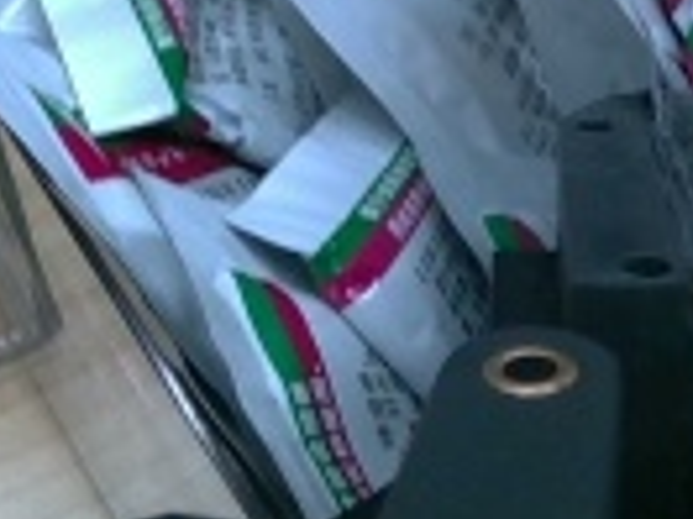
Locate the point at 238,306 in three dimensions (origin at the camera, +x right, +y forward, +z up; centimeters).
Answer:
(-1.0, 11.1, -0.4)

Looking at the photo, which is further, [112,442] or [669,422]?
[112,442]

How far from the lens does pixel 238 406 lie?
0.110 m

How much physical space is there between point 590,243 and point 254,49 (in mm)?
87

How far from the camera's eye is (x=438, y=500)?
6.2cm

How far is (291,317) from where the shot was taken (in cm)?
11.5

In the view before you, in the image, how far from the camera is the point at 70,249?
137 millimetres

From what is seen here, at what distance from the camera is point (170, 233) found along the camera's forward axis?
11.0cm

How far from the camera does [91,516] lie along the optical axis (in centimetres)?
20.9

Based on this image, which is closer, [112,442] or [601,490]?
[601,490]

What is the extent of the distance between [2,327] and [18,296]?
2.8 cm

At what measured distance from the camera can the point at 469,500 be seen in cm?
6.2

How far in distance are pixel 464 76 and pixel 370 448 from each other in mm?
57

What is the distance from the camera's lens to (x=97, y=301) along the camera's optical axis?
13.6 cm

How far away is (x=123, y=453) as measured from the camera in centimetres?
16.5

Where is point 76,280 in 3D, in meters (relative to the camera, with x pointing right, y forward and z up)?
(-0.031, 0.142, -0.002)

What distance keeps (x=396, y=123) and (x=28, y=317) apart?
8.2 centimetres

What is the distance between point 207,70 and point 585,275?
86mm

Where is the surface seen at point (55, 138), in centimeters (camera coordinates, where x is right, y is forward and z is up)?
(-2.7, 11.4, 1.2)
